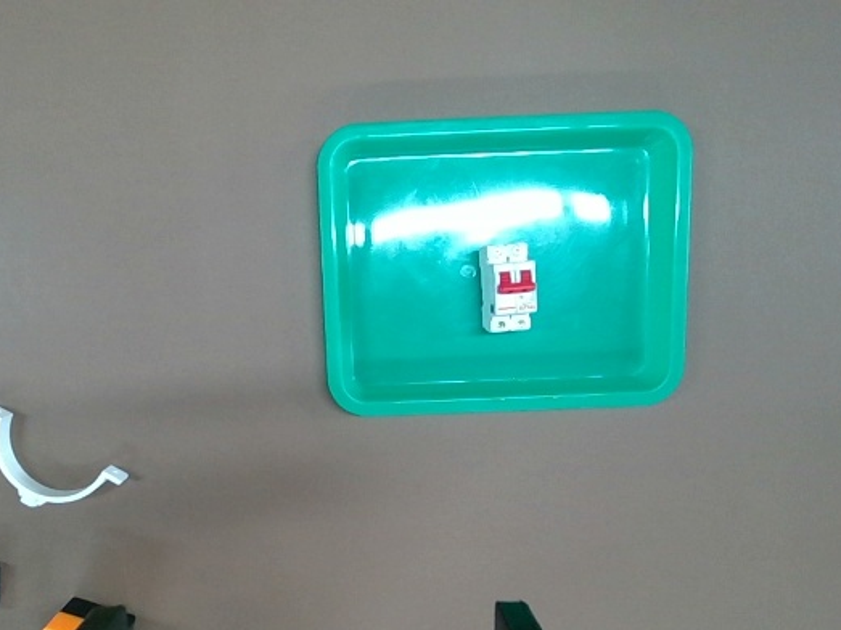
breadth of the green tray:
33.3 cm
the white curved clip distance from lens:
61.8 cm
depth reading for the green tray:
57.6 cm
